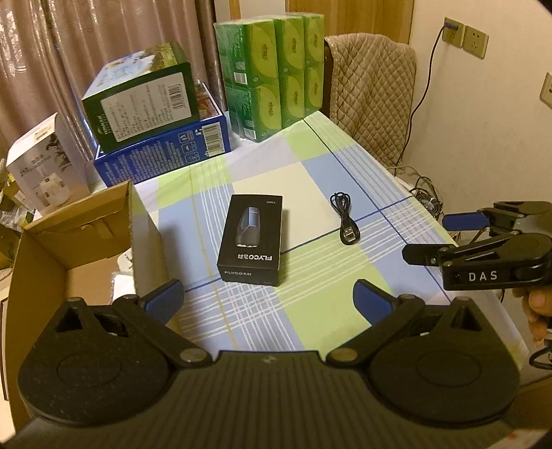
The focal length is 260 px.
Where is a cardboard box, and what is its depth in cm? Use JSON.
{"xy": [142, 95], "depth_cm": 36.5}
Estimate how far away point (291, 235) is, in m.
0.395
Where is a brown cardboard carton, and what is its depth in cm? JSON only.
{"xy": [68, 253], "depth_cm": 32.9}
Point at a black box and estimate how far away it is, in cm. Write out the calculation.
Pixel: (250, 245)
Endpoints: (222, 237), (280, 241)
Size in pixels = sqrt((280 - 222)^2 + (241 - 237)^2) = 58 px
Physical size ≈ 7.8 cm
Depth = focal length * physical size / size in pixels = 260 * 7.8 / 58 = 35.0 cm
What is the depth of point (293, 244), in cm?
38.5
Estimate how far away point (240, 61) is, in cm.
41.4
